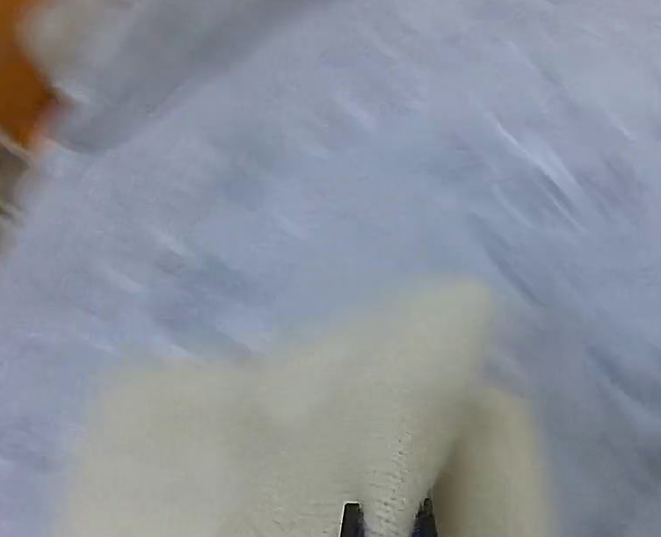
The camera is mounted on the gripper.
What's the length of the vector from the point at <127, 283> to the point at <252, 45> (millimetres)?
Answer:
Straight-line distance, the point at <127, 283> to the point at <252, 45>: 577 millimetres.
I want to know how far the point at <2, 362> is from the camera. Give it in millimetres.
Answer:
The depth of the point at <2, 362> is 643 millimetres.
What is the distance between the camera and the point at <149, 201> (millimetres)?
Answer:
Judging by eye, the point at <149, 201> is 661 millimetres from the camera.
Distance of the point at <127, 283> from camera < 400 millimetres? Write 1 for yes and 0 for no.
Answer:
0
